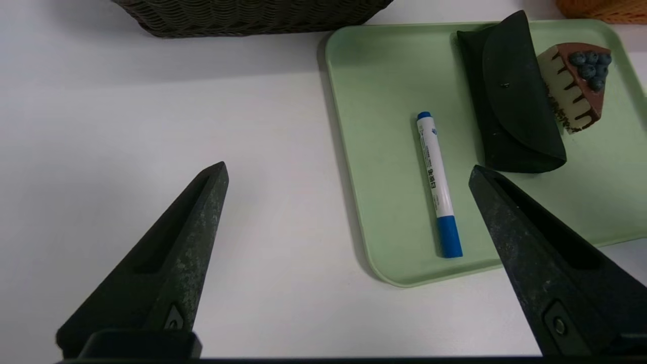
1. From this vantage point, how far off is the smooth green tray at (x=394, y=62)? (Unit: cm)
~35.5 centimeters.
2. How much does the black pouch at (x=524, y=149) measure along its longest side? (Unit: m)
~0.165 meters.
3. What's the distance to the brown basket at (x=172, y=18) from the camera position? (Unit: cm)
~28.6 centimeters.
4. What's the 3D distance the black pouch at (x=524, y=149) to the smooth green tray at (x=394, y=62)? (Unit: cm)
~16.0 centimeters.
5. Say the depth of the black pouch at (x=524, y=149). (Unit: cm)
~31.7 centimeters.
